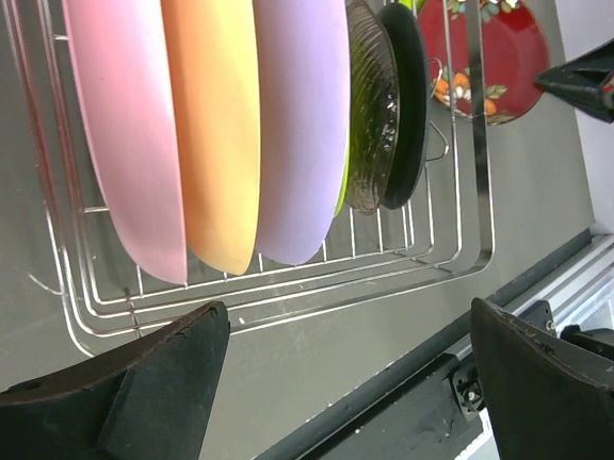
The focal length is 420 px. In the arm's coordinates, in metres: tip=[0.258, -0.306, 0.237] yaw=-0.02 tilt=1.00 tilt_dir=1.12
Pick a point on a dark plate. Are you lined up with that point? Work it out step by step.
Dark plate: at (397, 18)
Going straight down, the gripper lands at: (201, 281)
Error right in the image ≈ 0.093 m
Error up in the image ≈ 0.177 m
Image right, in the arm's axes = (cos(yaw), sin(yaw)) = (cos(-0.02), sin(-0.02)) = (1.000, -0.020)
Image up, in the arm's axes = (-sin(yaw), cos(yaw)) = (0.020, 1.000)
Move = error right × image right + error up × image up = 0.093 × (1.000, -0.020) + 0.177 × (0.020, 1.000) = (0.097, 0.175) m
New position = tip + move = (0.258, -0.306) + (0.097, 0.175) = (0.355, -0.131) m
Length of the move = √(0.097² + 0.175²) = 0.200 m
Lined up (within 0.02 m)? 0.200 ≥ 0.02, so no
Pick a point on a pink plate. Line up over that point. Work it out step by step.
Pink plate: at (117, 43)
Going straight down, the gripper lands at: (201, 281)
Error right in the image ≈ -0.073 m
Error up in the image ≈ 0.084 m
Image right, in the arm's axes = (cos(yaw), sin(yaw)) = (cos(-0.02), sin(-0.02)) = (1.000, -0.020)
Image up, in the arm's axes = (-sin(yaw), cos(yaw)) = (0.020, 1.000)
Move = error right × image right + error up × image up = -0.073 × (1.000, -0.020) + 0.084 × (0.020, 1.000) = (-0.071, 0.085) m
New position = tip + move = (0.258, -0.306) + (-0.071, 0.085) = (0.187, -0.221) m
Length of the move = √((-0.071)² + 0.085²) = 0.111 m
Already lined up (within 0.02 m)? 0.111 ≥ 0.02, so no
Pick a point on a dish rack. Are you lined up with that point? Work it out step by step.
Dish rack: at (385, 255)
Going straight down, the gripper lands at: (201, 281)
Error right in the image ≈ 0.186 m
Error up in the image ≈ 0.022 m
Image right, in the arm's axes = (cos(yaw), sin(yaw)) = (cos(-0.02), sin(-0.02)) = (1.000, -0.020)
Image up, in the arm's axes = (-sin(yaw), cos(yaw)) = (0.020, 1.000)
Move = error right × image right + error up × image up = 0.186 × (1.000, -0.020) + 0.022 × (0.020, 1.000) = (0.186, 0.018) m
New position = tip + move = (0.258, -0.306) + (0.186, 0.018) = (0.444, -0.288) m
Length of the move = √(0.186² + 0.018²) = 0.187 m
Lined up (within 0.02 m)? 0.187 ≥ 0.02, so no
